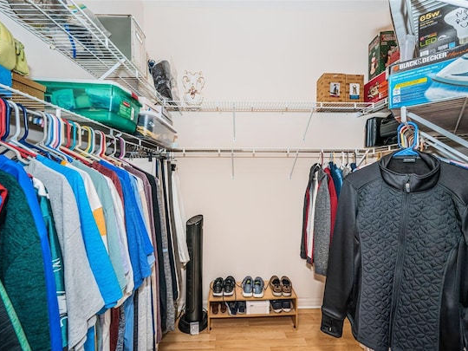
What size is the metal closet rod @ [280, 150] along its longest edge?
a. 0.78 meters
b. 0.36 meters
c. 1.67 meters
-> c.
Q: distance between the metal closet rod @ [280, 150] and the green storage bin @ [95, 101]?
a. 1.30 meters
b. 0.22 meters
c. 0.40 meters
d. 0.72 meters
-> a.
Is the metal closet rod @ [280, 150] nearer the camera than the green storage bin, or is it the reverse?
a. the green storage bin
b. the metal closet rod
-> a.
